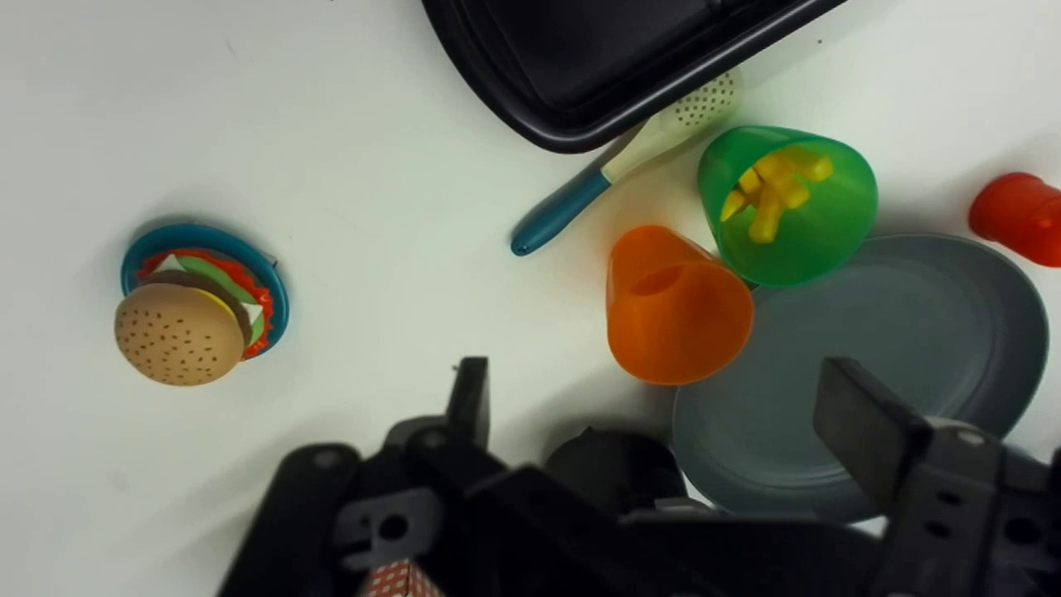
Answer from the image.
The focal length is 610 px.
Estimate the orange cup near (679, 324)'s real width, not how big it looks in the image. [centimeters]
I'd put it at 7.8 centimeters.
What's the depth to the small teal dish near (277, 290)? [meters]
Estimated at 0.376 meters.
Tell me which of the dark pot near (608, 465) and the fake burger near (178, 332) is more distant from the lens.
The dark pot is the farther one.
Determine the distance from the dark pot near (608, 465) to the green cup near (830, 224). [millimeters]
They're about 210 millimeters apart.
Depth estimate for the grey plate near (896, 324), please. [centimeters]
It's about 42.6 centimeters away.
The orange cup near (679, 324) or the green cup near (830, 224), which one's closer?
The nearer one is the green cup.
